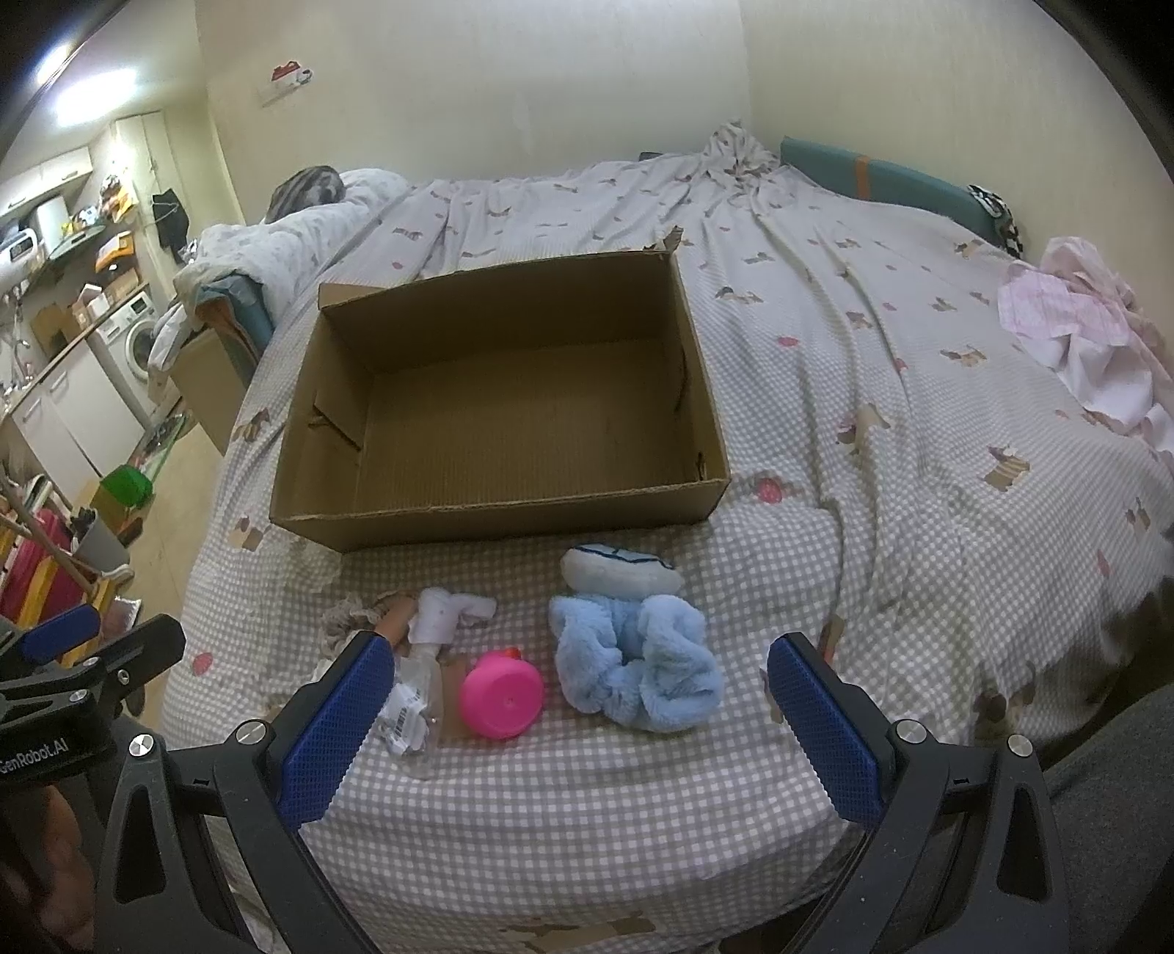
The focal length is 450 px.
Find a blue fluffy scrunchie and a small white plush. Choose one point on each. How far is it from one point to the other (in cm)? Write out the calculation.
Blue fluffy scrunchie: at (635, 665), depth ≈ 20.4 cm
Small white plush: at (621, 573), depth ≈ 22.5 cm
Offset across the image ≈ 4.2 cm
Depth offset = 22.5 - 20.4 = 2.1 cm
Straight-line distance = √(offset across the image² + depth offset²) = √(4.2² + 2.1²) = 4.7 cm
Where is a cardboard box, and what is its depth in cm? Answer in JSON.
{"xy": [507, 412], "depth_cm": 36.8}
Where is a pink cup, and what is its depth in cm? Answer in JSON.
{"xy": [503, 696], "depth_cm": 20.9}
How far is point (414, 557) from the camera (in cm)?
30.0
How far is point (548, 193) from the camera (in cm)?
106.8
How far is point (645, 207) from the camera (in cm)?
96.7
